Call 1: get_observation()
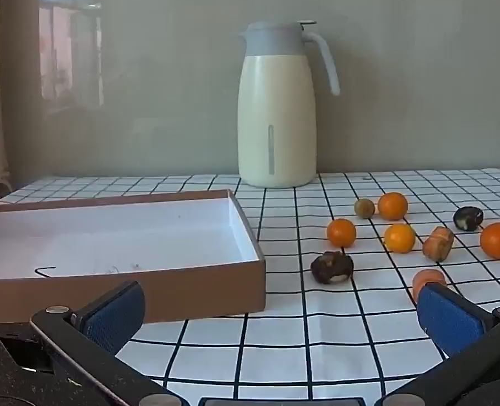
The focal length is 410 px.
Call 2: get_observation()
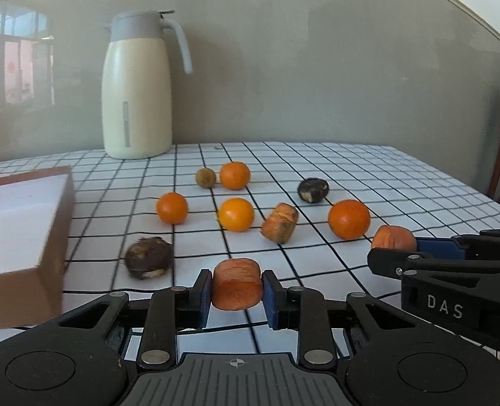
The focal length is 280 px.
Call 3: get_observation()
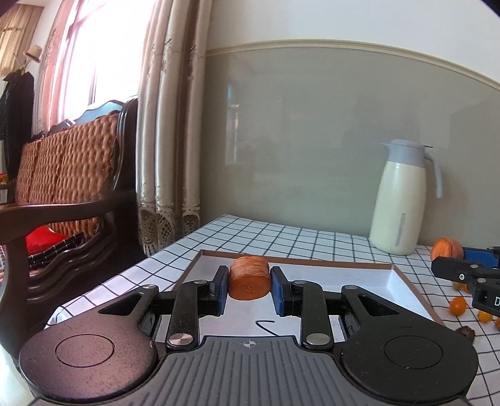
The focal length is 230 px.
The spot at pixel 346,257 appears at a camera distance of 48.2 cm.
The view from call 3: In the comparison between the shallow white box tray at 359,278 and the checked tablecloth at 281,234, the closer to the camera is the shallow white box tray.
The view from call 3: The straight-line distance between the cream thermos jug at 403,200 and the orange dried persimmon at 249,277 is 48.6 cm.
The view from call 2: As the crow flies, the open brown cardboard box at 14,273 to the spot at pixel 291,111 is 61.3 cm.
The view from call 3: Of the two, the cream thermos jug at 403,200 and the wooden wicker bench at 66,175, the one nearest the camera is the cream thermos jug.
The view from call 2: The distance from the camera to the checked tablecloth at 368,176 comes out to 45.4 cm.
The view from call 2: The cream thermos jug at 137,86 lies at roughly 41.4 cm from the camera.
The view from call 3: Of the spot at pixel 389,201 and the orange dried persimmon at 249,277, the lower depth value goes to the orange dried persimmon at 249,277.
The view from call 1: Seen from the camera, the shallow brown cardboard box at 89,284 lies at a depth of 30.3 cm.
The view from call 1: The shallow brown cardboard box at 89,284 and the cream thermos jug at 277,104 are 44.2 cm apart.
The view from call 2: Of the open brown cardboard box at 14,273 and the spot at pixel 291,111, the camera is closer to the open brown cardboard box at 14,273.
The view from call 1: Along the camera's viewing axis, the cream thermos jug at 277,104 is 64.7 cm out.
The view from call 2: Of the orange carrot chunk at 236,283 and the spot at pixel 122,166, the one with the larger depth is the spot at pixel 122,166.
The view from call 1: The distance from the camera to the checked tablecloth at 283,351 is 28.5 cm.
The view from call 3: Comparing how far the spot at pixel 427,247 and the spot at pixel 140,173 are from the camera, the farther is the spot at pixel 140,173.
